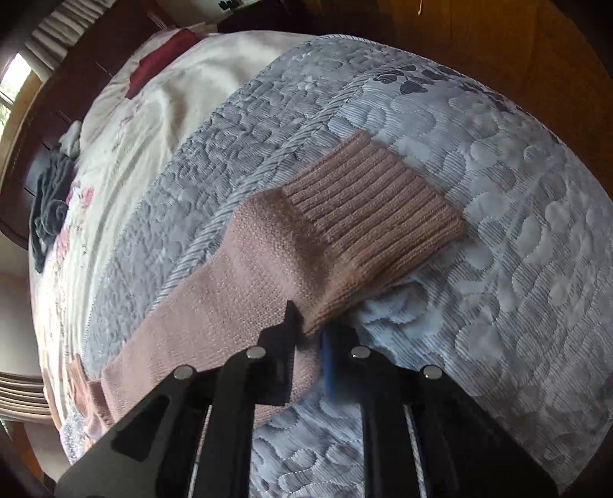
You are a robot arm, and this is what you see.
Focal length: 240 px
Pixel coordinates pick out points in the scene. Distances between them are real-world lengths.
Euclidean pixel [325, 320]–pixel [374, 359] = 0.030 metres
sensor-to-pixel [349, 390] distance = 0.068 metres
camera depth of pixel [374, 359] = 0.071 metres
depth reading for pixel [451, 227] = 0.091 metres
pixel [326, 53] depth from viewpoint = 0.162 metres
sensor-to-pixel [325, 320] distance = 0.097 metres
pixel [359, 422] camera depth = 0.087 metres
